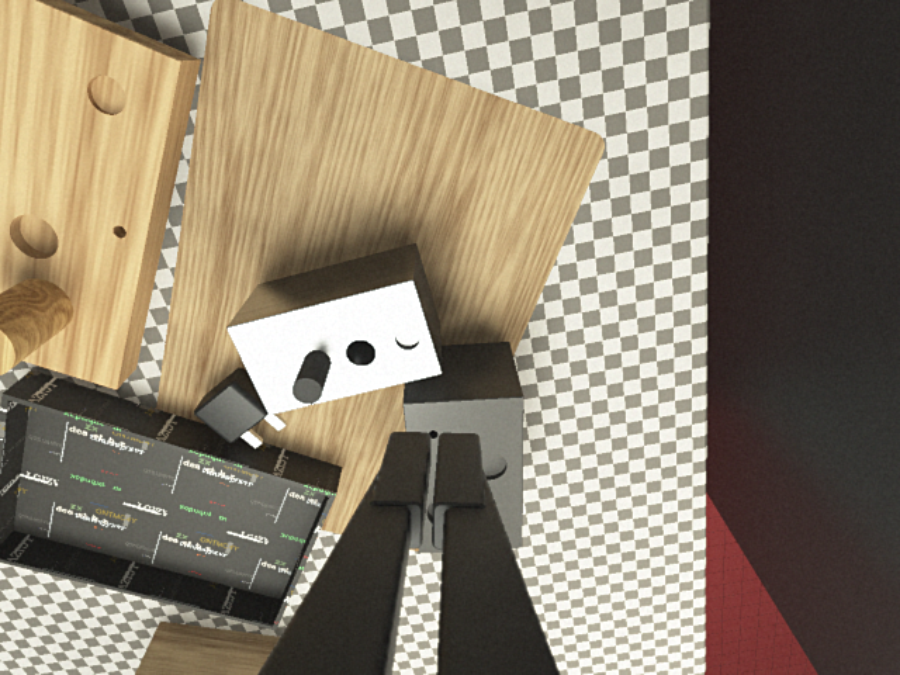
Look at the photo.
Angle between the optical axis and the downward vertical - 27°
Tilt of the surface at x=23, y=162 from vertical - 90°
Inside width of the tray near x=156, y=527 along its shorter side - 13.8cm
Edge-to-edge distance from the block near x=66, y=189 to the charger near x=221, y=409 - 4.4cm
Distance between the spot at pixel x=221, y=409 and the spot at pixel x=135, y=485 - 11.0cm
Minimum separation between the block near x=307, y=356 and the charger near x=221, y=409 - 2.5cm
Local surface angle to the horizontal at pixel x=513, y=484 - 0°
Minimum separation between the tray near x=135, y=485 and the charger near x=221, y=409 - 0.4cm
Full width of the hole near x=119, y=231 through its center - 0.7cm
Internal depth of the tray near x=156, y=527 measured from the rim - 2.4cm
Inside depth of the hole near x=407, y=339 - 0.6cm
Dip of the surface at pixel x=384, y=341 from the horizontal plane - 0°
